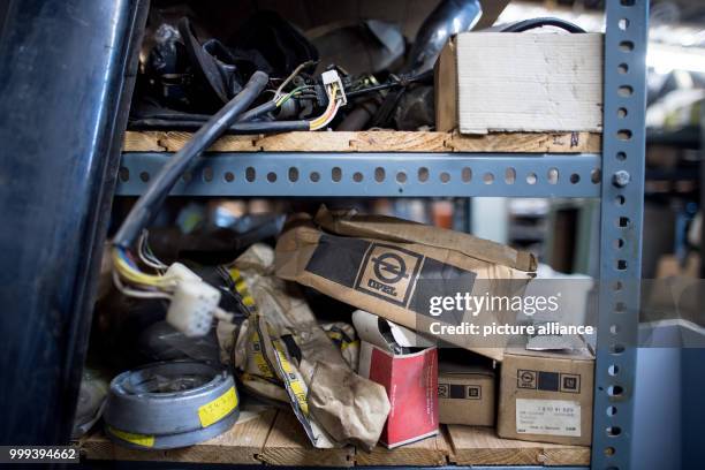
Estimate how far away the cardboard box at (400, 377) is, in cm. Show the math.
Endpoints: (374, 314), (392, 448)
Real size ~ 17.0 cm
Apparent size = sqrt((392 - 374)**2 + (448 - 314)**2) = 135 px
Focal length ~ 380 px
Distance = focal length * real size / apparent size = 380 * 17.0 / 135 = 47.9 cm
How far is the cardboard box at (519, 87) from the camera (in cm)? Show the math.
Endpoints: (436, 83), (602, 80)
Real size ~ 19.2 cm
Apparent size = sqrt((602 - 436)**2 + (83 - 80)**2) = 166 px
Distance = focal length * real size / apparent size = 380 * 19.2 / 166 = 44.0 cm
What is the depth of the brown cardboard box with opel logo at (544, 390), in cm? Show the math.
Endpoints: (544, 352), (544, 442)
Real size ~ 11.6 cm
Apparent size = 442 - 352 = 90 px
Distance = focal length * real size / apparent size = 380 * 11.6 / 90 = 49.0 cm
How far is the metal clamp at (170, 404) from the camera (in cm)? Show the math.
Endpoints: (105, 404), (239, 404)
Real size ~ 15.8 cm
Apparent size = 239 - 105 = 134 px
Distance = focal length * real size / apparent size = 380 * 15.8 / 134 = 44.8 cm
